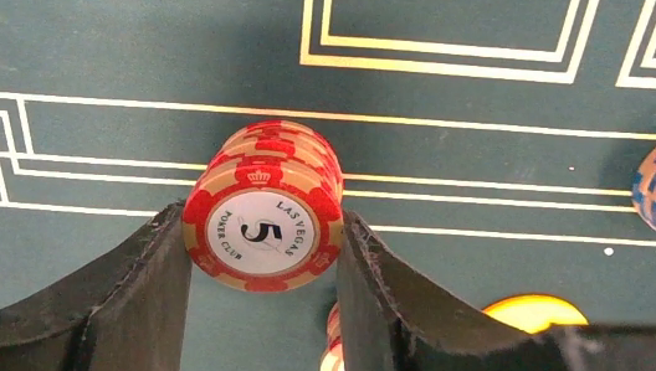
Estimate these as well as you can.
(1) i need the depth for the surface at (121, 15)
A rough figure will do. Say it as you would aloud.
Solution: Fourteen centimetres.
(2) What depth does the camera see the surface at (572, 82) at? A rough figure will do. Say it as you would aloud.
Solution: Sixteen centimetres.
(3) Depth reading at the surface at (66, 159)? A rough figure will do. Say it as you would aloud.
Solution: Sixteen centimetres.
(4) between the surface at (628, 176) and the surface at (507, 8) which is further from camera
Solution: The surface at (628, 176).
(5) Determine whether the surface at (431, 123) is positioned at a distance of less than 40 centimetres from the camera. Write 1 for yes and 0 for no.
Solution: 1
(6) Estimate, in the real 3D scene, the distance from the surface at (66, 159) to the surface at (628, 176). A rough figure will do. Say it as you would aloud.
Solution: Eighteen centimetres.
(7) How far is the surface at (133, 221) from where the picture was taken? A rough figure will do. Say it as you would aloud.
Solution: Eighteen centimetres.
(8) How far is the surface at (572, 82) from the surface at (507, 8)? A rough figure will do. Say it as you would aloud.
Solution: Three centimetres.
